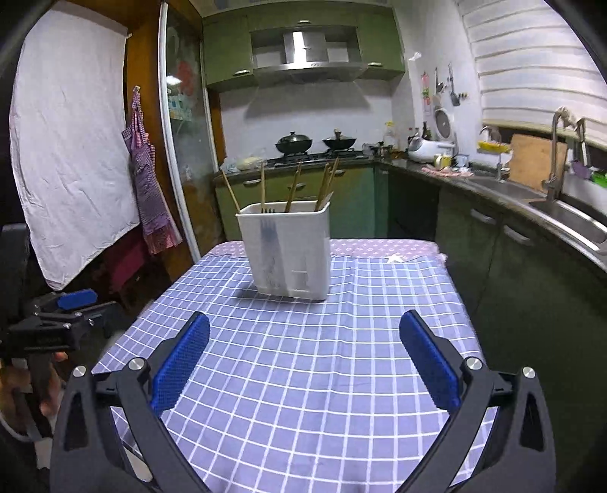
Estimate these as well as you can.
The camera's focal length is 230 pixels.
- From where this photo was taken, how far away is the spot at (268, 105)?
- From the lens, the spot at (268, 105) is about 191.8cm away.
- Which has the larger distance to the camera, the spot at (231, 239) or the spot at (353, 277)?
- Depth comparison of the spot at (231, 239) and the spot at (353, 277): the farther is the spot at (231, 239).
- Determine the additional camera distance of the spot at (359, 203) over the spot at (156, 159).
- The additional distance from the camera to the spot at (359, 203), beyond the spot at (156, 159), is 75.6cm.
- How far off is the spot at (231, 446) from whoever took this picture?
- From where the picture was taken, the spot at (231, 446) is about 17.3cm away.
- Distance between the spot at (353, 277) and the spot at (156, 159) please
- The spot at (156, 159) lies at a distance from the spot at (353, 277) of about 128.8cm.
